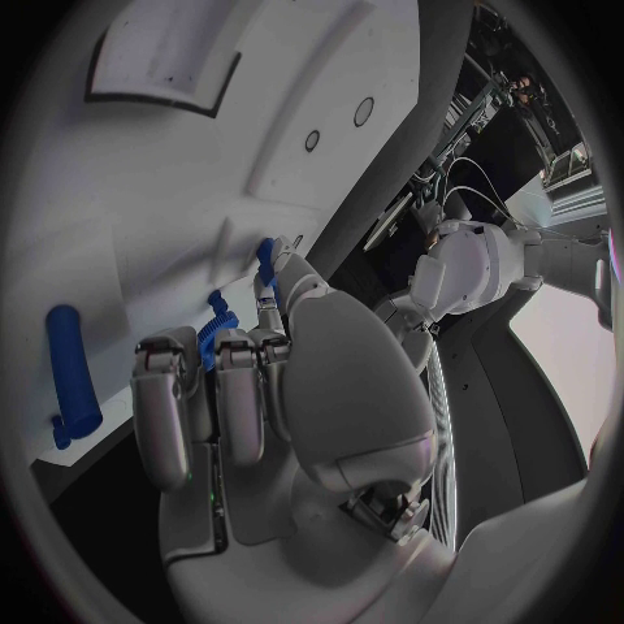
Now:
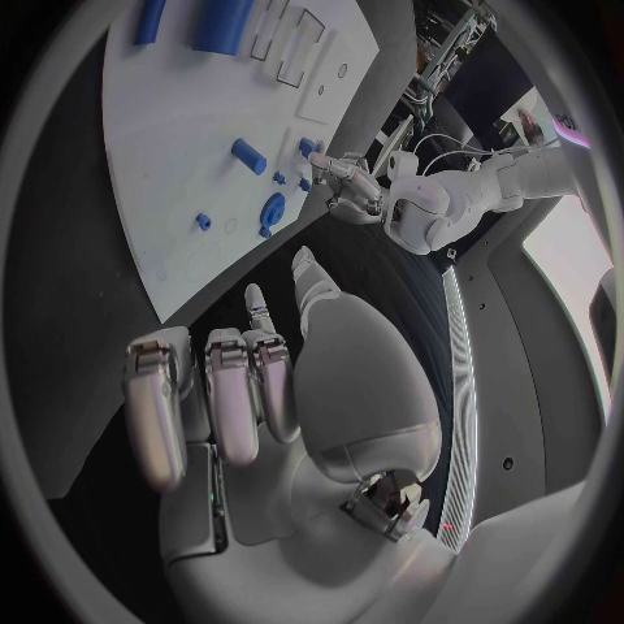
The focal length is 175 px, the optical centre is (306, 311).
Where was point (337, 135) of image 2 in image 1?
[331, 224]
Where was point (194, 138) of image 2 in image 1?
out of view
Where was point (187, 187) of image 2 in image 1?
out of view
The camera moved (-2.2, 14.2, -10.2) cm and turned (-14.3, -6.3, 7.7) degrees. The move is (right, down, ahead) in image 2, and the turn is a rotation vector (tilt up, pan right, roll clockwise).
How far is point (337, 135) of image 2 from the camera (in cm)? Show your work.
In image 1: (331, 224)
Lens distortion: too large to triangulate
Depth by eye: about 32.5 cm
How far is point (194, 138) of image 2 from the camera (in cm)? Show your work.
In image 1: out of view, so can't triangulate
Depth by eye: about 9.9 cm
